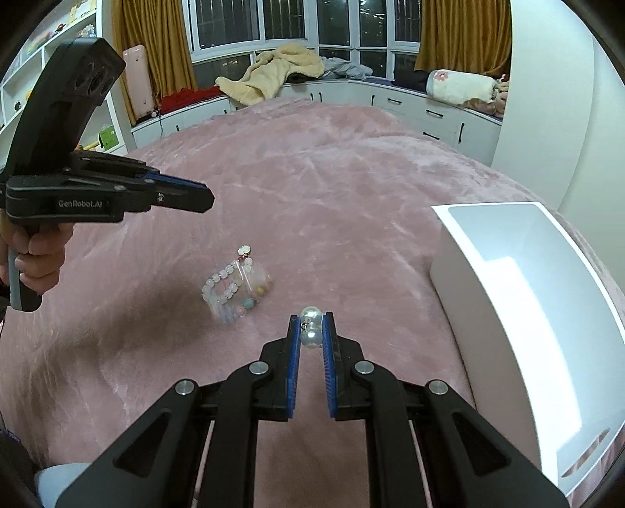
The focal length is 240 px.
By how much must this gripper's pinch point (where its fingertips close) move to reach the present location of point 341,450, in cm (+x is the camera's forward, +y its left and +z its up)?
(1.6, -2.2, -11.5)

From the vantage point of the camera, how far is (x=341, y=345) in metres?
0.093

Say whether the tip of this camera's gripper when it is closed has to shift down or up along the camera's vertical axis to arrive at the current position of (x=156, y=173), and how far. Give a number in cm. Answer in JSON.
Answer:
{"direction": "up", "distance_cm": 10.0}

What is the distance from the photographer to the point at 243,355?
21.5cm

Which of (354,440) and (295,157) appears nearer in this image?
(354,440)

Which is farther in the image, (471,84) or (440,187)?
(471,84)

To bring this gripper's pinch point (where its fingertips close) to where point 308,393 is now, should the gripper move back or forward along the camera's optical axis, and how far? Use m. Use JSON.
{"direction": "forward", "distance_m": 0.056}

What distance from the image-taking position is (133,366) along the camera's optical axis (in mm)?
199

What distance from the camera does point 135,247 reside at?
31.5 centimetres

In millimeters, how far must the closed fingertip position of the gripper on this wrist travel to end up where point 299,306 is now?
121

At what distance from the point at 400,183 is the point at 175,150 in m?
0.747

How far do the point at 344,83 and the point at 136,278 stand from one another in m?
2.113

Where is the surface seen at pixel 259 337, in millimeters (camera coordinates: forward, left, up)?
(228, 53, -78)

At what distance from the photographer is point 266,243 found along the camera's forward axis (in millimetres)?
312

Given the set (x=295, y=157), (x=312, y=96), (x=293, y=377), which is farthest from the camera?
(x=312, y=96)

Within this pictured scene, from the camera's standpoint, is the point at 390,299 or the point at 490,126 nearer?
the point at 390,299

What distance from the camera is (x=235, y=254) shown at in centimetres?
30.3

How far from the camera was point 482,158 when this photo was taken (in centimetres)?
105.0

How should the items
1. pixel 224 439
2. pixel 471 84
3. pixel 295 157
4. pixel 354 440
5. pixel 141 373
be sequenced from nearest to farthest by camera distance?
pixel 224 439
pixel 354 440
pixel 141 373
pixel 295 157
pixel 471 84

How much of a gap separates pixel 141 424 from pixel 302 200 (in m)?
0.355

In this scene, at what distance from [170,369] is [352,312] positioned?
202 mm

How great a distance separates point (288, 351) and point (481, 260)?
16.2 centimetres

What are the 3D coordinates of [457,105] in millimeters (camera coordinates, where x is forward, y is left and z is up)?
(1007, -862, 911)

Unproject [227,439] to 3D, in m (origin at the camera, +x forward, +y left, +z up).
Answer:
(0.043, 0.020, -0.043)

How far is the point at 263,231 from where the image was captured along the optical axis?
32.7 cm

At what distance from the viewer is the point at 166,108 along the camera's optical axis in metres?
1.198

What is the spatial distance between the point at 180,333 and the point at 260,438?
14.2 centimetres
